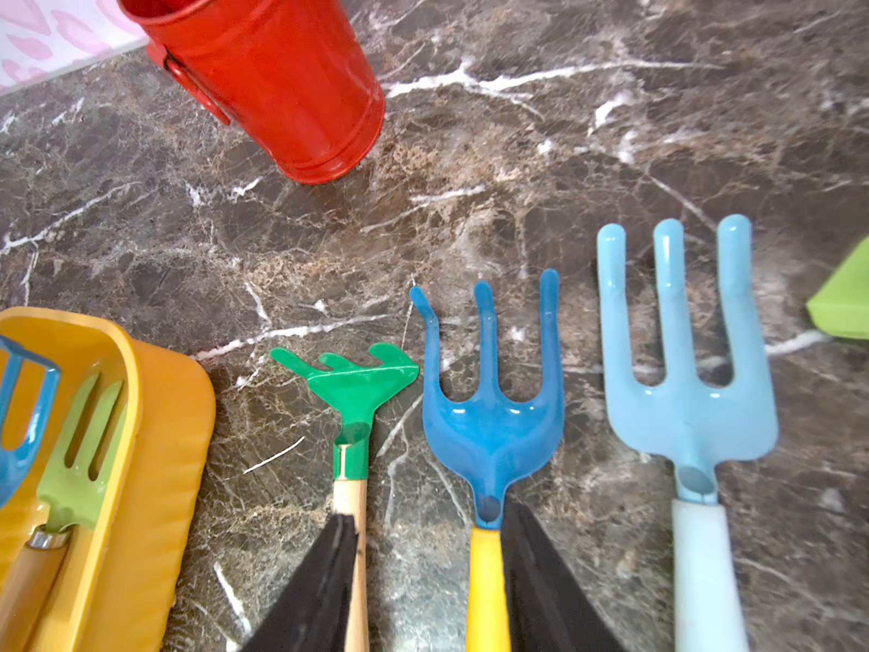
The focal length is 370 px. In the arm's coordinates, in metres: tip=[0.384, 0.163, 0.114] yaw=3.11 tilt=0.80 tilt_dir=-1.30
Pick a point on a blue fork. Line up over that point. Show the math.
Blue fork: pixel (699, 424)
Where the gripper would land: (483, 496)
Error right in the image: about 0.095 m
Error up in the image: about 0.031 m
Image right, in the arm's axes = (cos(yaw), sin(yaw)) = (cos(3.11), sin(3.11)) = (-1.000, 0.032)
Image up, in the arm's axes = (-sin(yaw), cos(yaw)) = (-0.032, -1.000)
Move = error right * image right + error up * image up = 0.095 * (-1.000, 0.032) + 0.031 * (-0.032, -1.000) = (-0.096, -0.028) m
New position = tip + move = (0.384, 0.163) + (-0.096, -0.028) = (0.288, 0.135) m
Length of the move = sqrt((-0.096)^2 + (-0.028)^2) = 0.100 m
Lined up already (within 0.02 m)? 0.100 >= 0.02, so no
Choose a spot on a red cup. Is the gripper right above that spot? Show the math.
Red cup: pixel (268, 60)
Where the gripper would land: (483, 496)
Error right in the image: about -0.086 m
Error up in the image: about 0.191 m
Image right, in the arm's axes = (cos(yaw), sin(yaw)) = (cos(3.11), sin(3.11)) = (-1.000, 0.032)
Image up, in the arm's axes = (-sin(yaw), cos(yaw)) = (-0.032, -1.000)
Move = error right * image right + error up * image up = -0.086 * (-1.000, 0.032) + 0.191 * (-0.032, -1.000) = (0.080, -0.194) m
New position = tip + move = (0.384, 0.163) + (0.080, -0.194) = (0.464, -0.031) m
Length of the move = sqrt(0.080^2 + (-0.194)^2) = 0.210 m
Lined up (within 0.02 m)? 0.210 >= 0.02, so no
